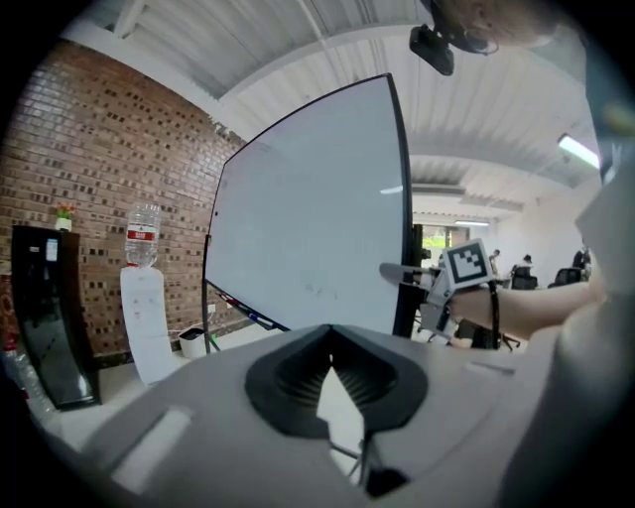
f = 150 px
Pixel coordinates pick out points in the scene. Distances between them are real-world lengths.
Any idea how far pixel <277, 114> is from pixel <186, 270>? Roughly is fine.

185 centimetres

what's the gap in depth from pixel <381, 210> to pixel <207, 154>
Roughly is fine.

74 centimetres

Identify the one closer to the camera: pixel <277, 114> or pixel <186, 270>.

pixel <186, 270>

Judging from the image, how far is pixel <192, 188> from pixel <207, 154>? Roughly is fine.

35 centimetres

depth of pixel <375, 179>
Roughly is fine.

27 centimetres

nearer the camera? pixel <226, 333> or pixel <192, 188>

pixel <192, 188>

